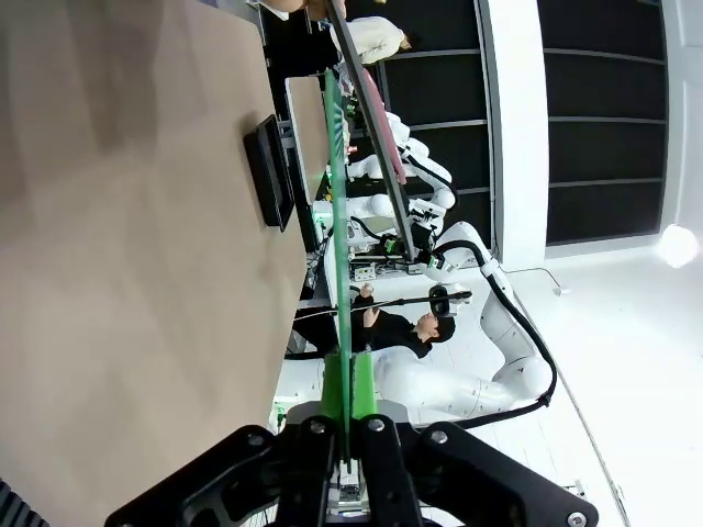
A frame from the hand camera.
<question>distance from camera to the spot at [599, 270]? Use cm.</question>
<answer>Around 451.2 cm.</answer>
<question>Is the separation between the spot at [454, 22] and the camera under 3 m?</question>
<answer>No.</answer>
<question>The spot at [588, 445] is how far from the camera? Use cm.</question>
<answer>Maybe 253.3 cm.</answer>
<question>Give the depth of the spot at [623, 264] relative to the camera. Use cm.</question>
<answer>About 449.3 cm from the camera.</answer>
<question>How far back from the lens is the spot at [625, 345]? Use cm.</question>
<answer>The camera is 329.1 cm from the spot at [625, 345].</answer>
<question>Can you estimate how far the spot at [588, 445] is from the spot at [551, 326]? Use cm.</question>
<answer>Approximately 152.7 cm.</answer>
